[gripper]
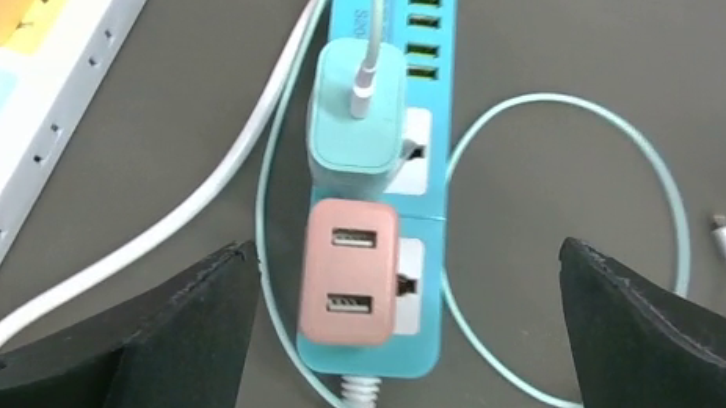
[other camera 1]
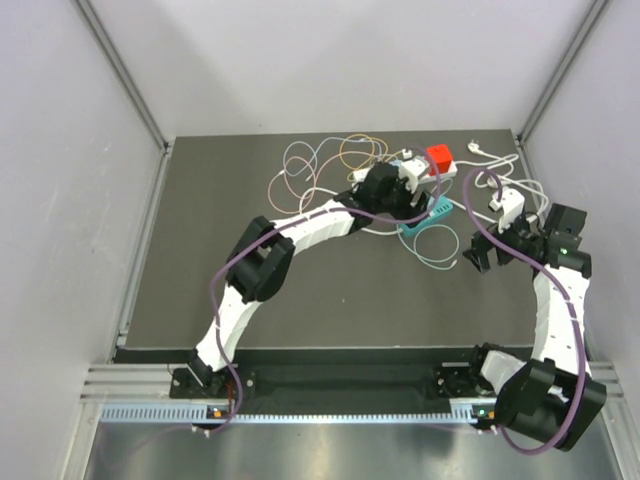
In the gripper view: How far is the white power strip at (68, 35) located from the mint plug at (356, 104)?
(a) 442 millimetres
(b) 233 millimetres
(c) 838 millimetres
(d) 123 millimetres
(d) 123 millimetres
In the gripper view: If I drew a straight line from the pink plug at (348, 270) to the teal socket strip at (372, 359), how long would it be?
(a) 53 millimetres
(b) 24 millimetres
(a) 53 millimetres
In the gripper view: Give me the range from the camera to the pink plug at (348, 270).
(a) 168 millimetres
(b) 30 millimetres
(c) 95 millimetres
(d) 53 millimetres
(a) 168 millimetres
